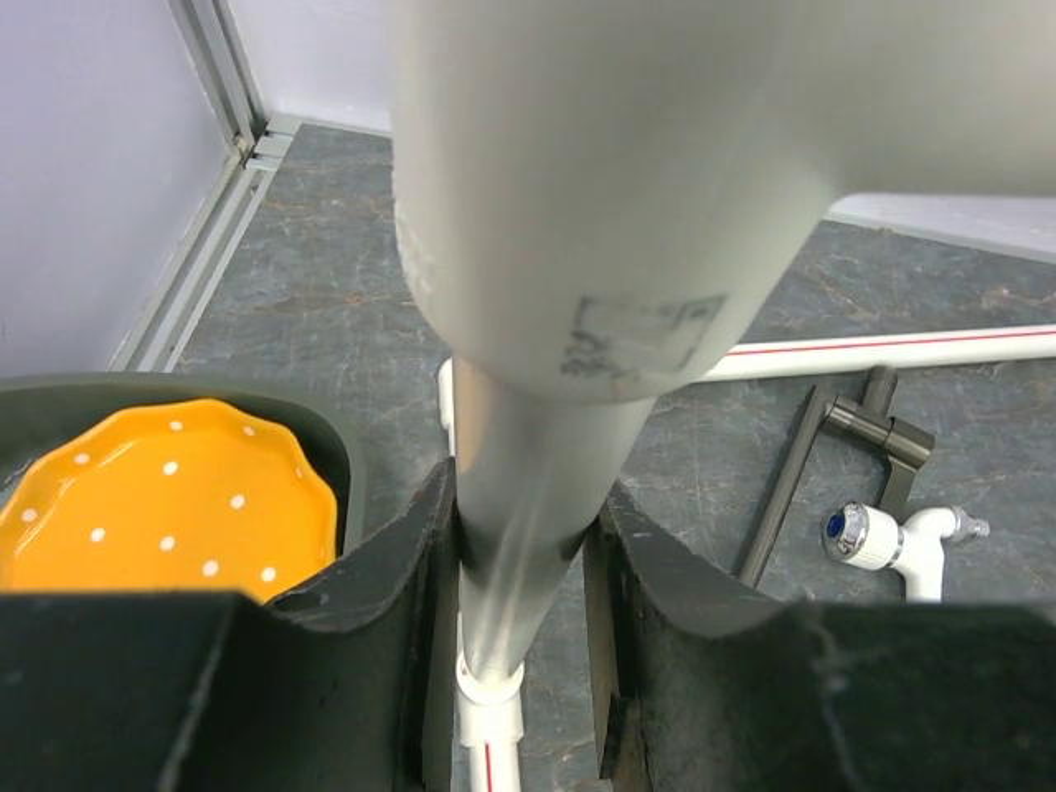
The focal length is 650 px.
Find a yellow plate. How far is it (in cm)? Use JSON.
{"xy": [200, 494], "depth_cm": 36.5}
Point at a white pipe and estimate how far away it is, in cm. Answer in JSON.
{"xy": [489, 708], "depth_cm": 32.1}
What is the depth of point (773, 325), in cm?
49.7
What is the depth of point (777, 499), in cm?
40.9
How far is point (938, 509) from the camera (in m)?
0.435
